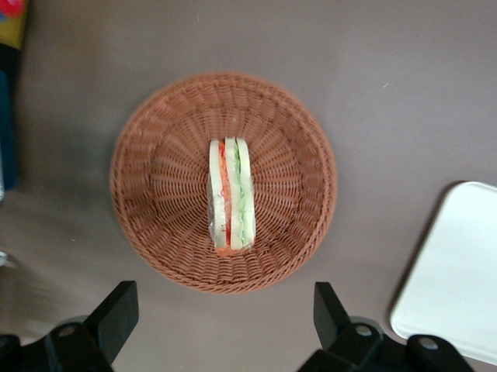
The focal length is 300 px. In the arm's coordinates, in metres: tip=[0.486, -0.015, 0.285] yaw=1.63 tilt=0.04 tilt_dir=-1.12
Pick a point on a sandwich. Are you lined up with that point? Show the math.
Sandwich: pixel (230, 198)
Spot straight below the gripper: (245, 205)
Error right in the image ≈ -0.019 m
Error up in the image ≈ 0.008 m
Image right, in the arm's axes = (cos(yaw), sin(yaw)) = (cos(1.63), sin(1.63)) = (-0.059, 0.998)
Image up, in the arm's axes = (-sin(yaw), cos(yaw)) = (-0.998, -0.059)
Move = error right * image right + error up * image up = -0.019 * (-0.059, 0.998) + 0.008 * (-0.998, -0.059) = (-0.007, -0.019) m
Goal = tip + move = (0.486, -0.015) + (-0.007, -0.019) = (0.479, -0.034) m
Length of the move = sqrt((-0.007)^2 + (-0.019)^2) = 0.02025 m
Lined up (within 0.02 m)? 0.02025 >= 0.02, so no
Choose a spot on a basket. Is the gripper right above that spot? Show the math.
Basket: pixel (155, 155)
Spot straight below the gripper: (245, 205)
Error right in the image ≈ -0.132 m
Error up in the image ≈ 0.054 m
Image right, in the arm's axes = (cos(yaw), sin(yaw)) = (cos(1.63), sin(1.63)) = (-0.059, 0.998)
Image up, in the arm's axes = (-sin(yaw), cos(yaw)) = (-0.998, -0.059)
Move = error right * image right + error up * image up = -0.132 * (-0.059, 0.998) + 0.054 * (-0.998, -0.059) = (-0.046, -0.135) m
Goal = tip + move = (0.486, -0.015) + (-0.046, -0.135) = (0.440, -0.150) m
Length of the move = sqrt((-0.046)^2 + (-0.135)^2) = 0.143 m
Lined up (within 0.02 m)? 0.143 >= 0.02, so no
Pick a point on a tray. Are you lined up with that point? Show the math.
Tray: pixel (458, 279)
Spot straight below the gripper: (245, 205)
Error right in the image ≈ 0.318 m
Error up in the image ≈ -0.139 m
Image right, in the arm's axes = (cos(yaw), sin(yaw)) = (cos(1.63), sin(1.63)) = (-0.059, 0.998)
Image up, in the arm's axes = (-sin(yaw), cos(yaw)) = (-0.998, -0.059)
Move = error right * image right + error up * image up = 0.318 * (-0.059, 0.998) + (-0.139) * (-0.998, -0.059) = (0.120, 0.326) m
Goal = tip + move = (0.486, -0.015) + (0.120, 0.326) = (0.606, 0.311) m
Length of the move = sqrt(0.120^2 + 0.326^2) = 0.347 m
Lined up (within 0.02 m)? 0.347 >= 0.02, so no
